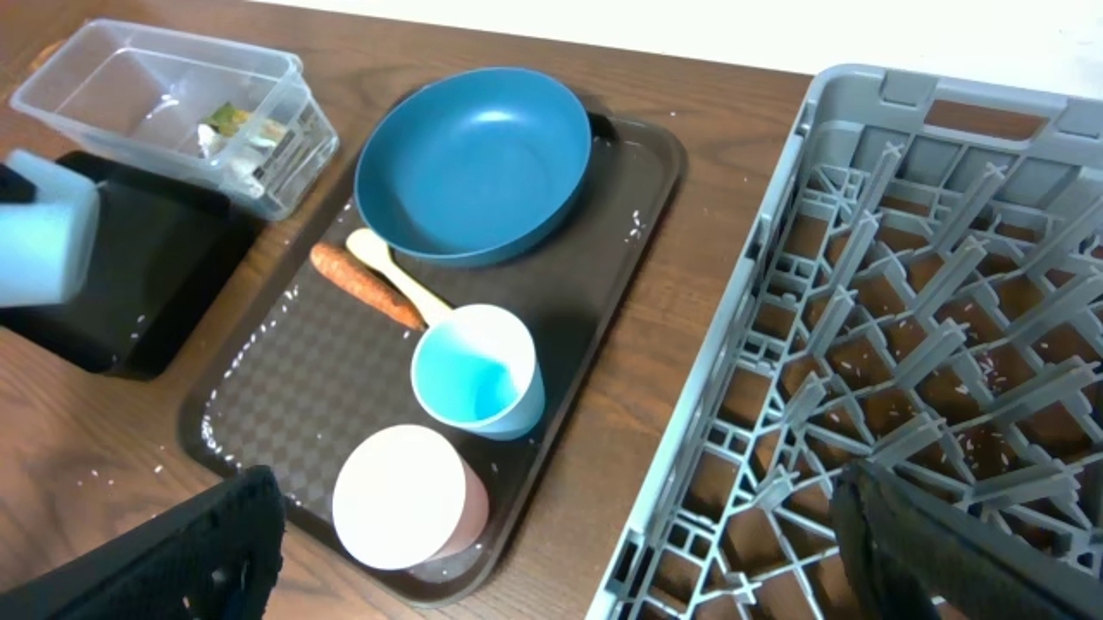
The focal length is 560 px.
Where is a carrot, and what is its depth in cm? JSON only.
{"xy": [338, 266], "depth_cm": 46.4}
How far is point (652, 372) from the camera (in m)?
0.40
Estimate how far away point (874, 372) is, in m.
0.36
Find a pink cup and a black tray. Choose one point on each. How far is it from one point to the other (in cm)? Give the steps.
Pink cup: at (411, 502), depth ~ 30.7 cm
Black tray: at (304, 388), depth ~ 44.9 cm
Difference in the image plane ~ 12.8 cm
Depth difference = 44.9 - 30.7 = 14.2 cm
Straight-line distance = sqrt(difference in the image plane**2 + depth difference**2) = sqrt(12.8**2 + 14.2**2) = 19.1 cm
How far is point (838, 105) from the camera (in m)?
0.38
